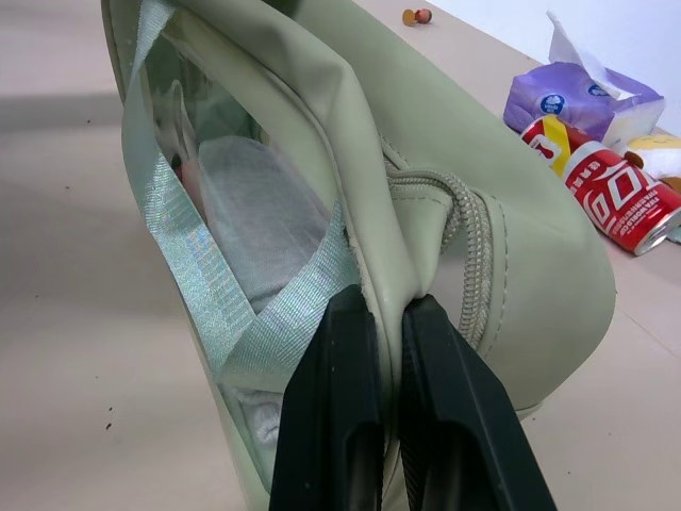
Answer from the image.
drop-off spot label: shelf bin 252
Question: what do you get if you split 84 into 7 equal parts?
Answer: 12 in each part

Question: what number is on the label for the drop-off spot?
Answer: the drop-off spot is labelled bin 252.

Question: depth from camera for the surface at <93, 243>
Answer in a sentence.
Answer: Seen from the camera, the surface at <93, 243> lies at a depth of 25.7 cm.

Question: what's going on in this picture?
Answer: a black gripper is pinching the edge of a pale green bag with a clear panel, with red cans and a purple packet lying nearby on a light surface.

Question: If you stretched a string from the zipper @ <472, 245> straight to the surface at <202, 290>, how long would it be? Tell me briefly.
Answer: Straight-line distance, the zipper @ <472, 245> to the surface at <202, 290>: 12.4 cm.

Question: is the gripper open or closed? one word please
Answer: closed

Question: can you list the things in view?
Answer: green bag, red cans, purple packet, black gripper

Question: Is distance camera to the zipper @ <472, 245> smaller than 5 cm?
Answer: no

